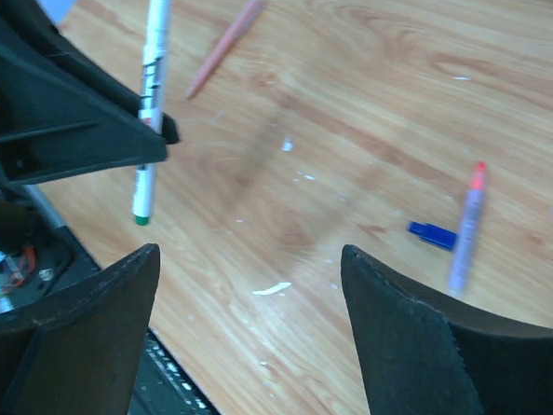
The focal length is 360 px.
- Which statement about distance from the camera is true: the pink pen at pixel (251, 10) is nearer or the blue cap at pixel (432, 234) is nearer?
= the blue cap is nearer
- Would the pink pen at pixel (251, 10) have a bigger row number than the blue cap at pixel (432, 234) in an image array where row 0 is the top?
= no
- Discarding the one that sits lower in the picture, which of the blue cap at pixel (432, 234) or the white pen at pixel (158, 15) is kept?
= the white pen
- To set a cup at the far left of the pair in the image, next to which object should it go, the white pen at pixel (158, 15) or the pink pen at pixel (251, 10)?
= the white pen
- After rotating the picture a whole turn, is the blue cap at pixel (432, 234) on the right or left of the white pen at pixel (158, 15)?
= right
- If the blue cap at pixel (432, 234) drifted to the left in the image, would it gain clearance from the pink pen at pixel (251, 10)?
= no
